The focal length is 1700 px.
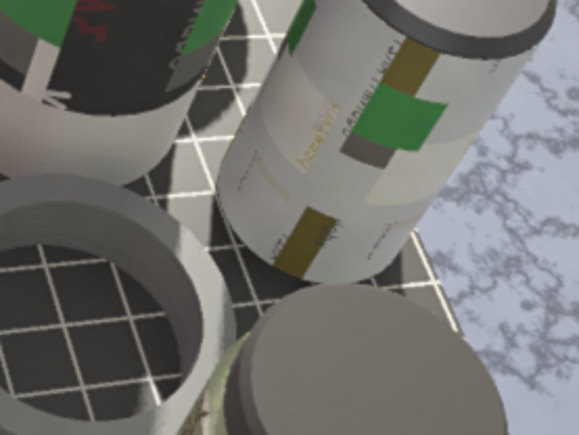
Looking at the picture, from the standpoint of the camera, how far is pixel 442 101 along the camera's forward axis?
0.484 m

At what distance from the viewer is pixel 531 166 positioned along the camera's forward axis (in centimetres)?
165.0

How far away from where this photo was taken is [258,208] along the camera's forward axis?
540 mm

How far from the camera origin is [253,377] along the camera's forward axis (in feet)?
1.172
